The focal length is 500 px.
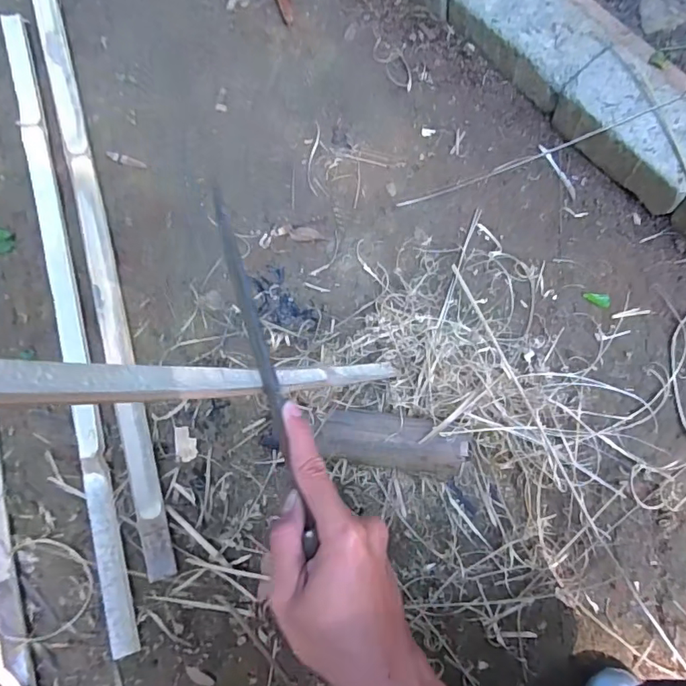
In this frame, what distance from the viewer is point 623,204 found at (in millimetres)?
650

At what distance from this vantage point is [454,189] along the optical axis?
0.708 m

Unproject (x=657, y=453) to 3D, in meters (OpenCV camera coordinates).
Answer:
(0.392, 0.138, 0.557)

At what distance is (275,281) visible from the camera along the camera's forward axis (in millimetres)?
715

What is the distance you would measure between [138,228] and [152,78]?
233 mm

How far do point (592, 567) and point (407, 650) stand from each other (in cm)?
38.1

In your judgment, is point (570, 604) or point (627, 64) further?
point (627, 64)

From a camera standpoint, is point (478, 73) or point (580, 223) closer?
point (580, 223)

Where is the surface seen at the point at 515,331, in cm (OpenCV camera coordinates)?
(23.0, -1.3, 62.9)

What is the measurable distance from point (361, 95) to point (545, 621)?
74.8 centimetres

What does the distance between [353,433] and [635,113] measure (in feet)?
1.736

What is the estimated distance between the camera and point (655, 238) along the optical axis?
0.625m

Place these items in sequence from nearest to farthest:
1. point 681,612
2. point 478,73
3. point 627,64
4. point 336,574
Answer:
point 336,574 < point 681,612 < point 627,64 < point 478,73

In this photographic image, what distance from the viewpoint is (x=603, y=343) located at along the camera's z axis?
60.7 centimetres

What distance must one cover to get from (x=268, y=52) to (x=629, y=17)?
51.2 centimetres

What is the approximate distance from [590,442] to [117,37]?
88.8 cm

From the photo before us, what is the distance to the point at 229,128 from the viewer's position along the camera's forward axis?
0.786 meters

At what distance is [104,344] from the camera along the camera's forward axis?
711 mm

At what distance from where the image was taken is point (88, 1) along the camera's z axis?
867 mm

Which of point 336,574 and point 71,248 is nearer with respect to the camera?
point 336,574

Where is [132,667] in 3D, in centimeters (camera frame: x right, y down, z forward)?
(-23.5, 37.9, 60.6)

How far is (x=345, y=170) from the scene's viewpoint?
743 mm

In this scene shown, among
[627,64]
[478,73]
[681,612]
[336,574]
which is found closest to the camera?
[336,574]
